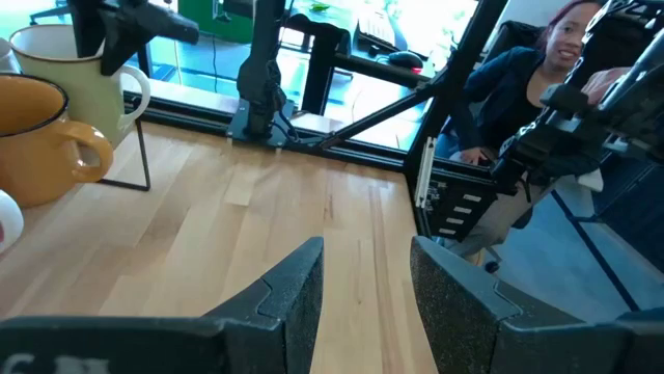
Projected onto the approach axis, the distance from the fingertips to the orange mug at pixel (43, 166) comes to 218 mm.
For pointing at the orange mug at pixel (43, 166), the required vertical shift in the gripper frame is down.
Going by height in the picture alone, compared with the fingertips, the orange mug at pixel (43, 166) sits higher.
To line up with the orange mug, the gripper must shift left.
